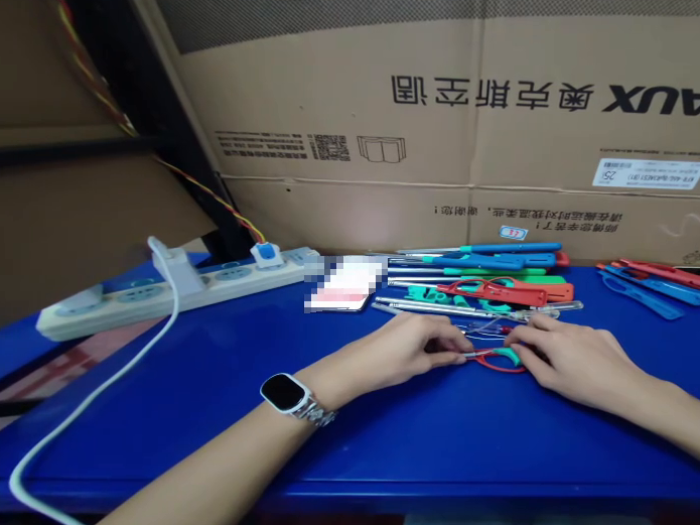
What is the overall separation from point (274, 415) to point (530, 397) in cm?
20.0

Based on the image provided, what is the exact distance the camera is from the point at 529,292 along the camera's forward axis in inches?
15.07

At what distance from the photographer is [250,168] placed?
528 millimetres

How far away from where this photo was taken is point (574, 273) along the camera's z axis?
1.455ft

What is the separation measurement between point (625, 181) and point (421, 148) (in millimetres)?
285

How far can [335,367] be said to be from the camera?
10.50 inches

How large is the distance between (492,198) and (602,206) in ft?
0.541

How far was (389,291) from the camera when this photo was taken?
18.05 inches

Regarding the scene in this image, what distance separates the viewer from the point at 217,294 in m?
0.491

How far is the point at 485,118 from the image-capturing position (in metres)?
0.368

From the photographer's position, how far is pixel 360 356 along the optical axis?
270mm

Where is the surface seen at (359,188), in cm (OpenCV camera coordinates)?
(1.5, -14.0, 49.4)

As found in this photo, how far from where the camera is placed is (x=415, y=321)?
28.5 centimetres

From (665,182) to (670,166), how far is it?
3.0 cm

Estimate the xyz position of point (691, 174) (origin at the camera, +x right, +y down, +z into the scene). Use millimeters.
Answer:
(436, -160, 304)

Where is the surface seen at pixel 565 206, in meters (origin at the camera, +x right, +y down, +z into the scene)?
(0.303, -0.112, 0.401)

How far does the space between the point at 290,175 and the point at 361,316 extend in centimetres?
27.9
